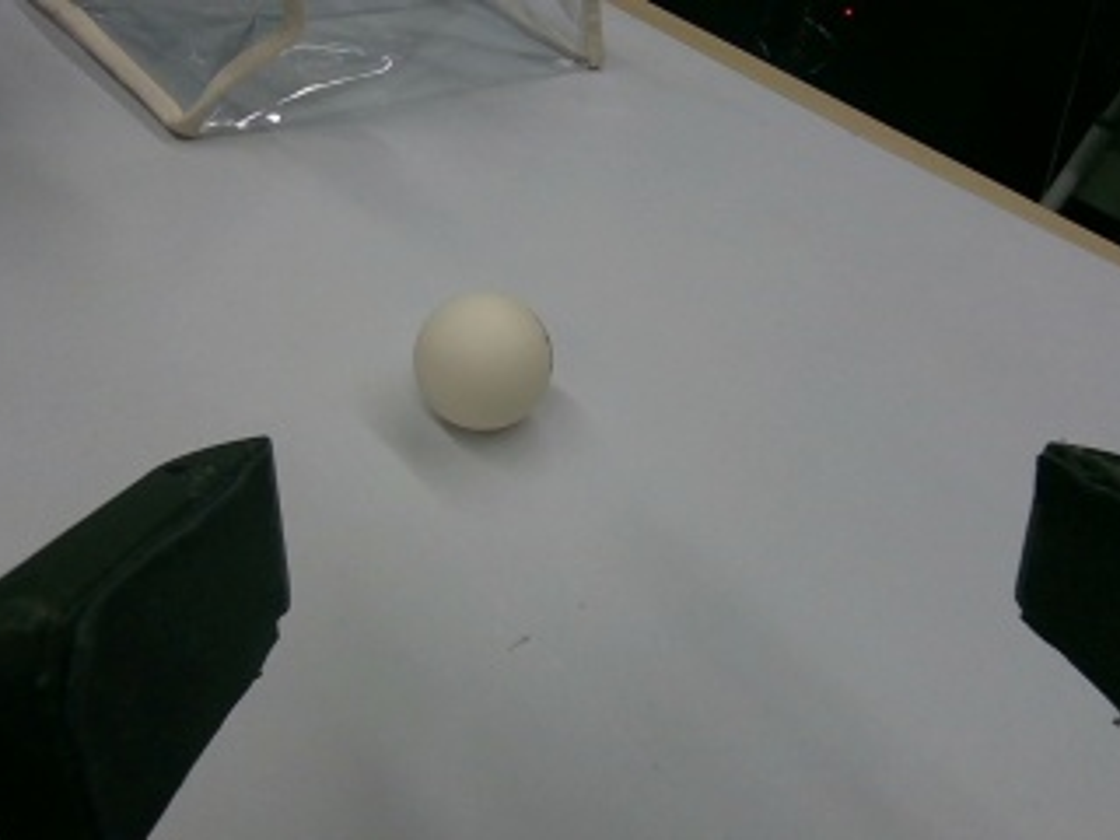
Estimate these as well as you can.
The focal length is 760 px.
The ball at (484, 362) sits 20.4cm from the camera.
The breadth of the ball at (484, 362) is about 3.8cm.
